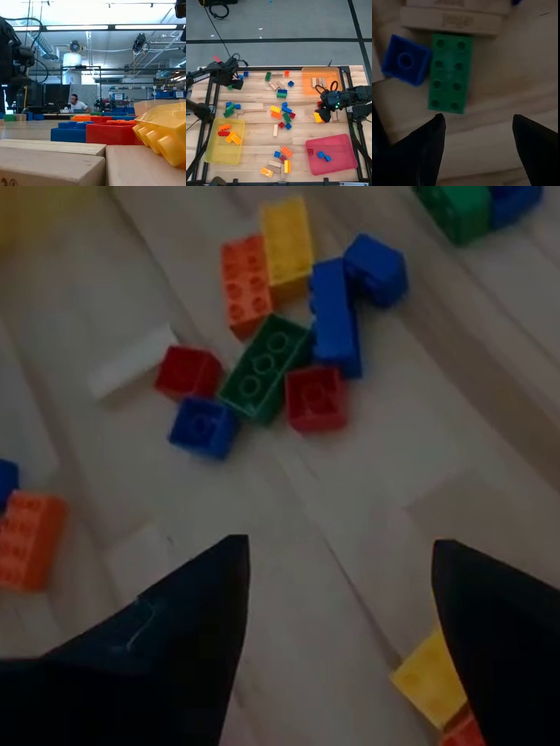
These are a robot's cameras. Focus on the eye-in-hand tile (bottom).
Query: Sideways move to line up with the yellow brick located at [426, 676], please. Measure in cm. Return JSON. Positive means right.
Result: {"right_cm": 5.1}
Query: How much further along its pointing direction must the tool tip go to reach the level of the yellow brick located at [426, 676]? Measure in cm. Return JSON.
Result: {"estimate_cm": 9.5}
